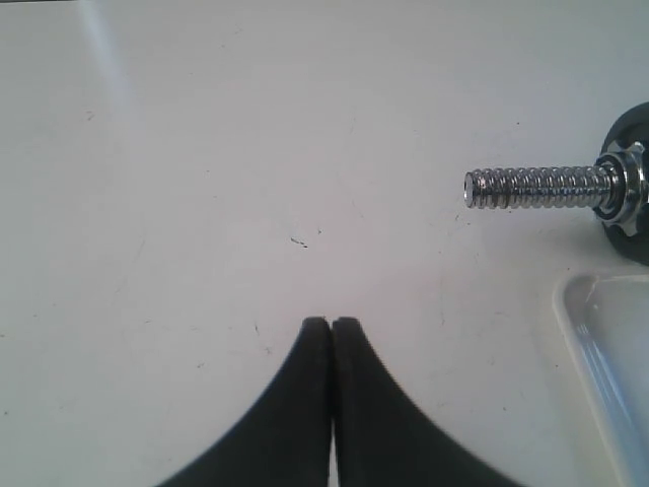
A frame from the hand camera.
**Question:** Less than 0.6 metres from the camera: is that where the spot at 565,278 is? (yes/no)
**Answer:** yes

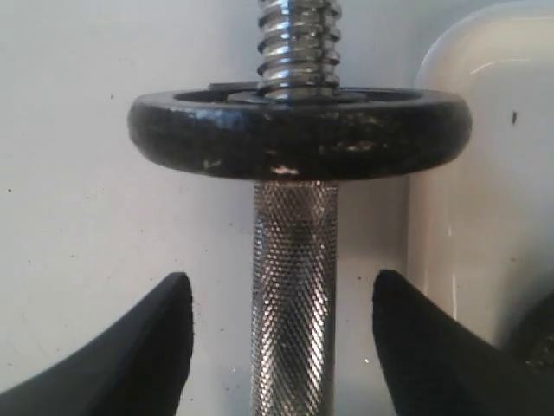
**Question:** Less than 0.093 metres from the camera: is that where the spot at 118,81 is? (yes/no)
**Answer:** no

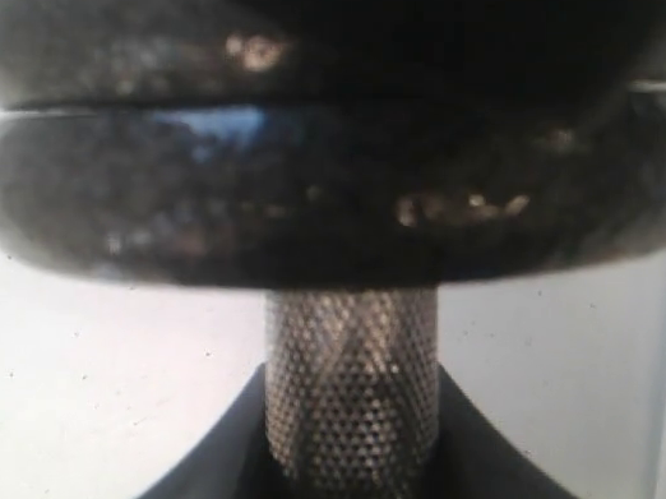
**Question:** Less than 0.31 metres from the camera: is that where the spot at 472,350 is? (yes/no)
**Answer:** yes

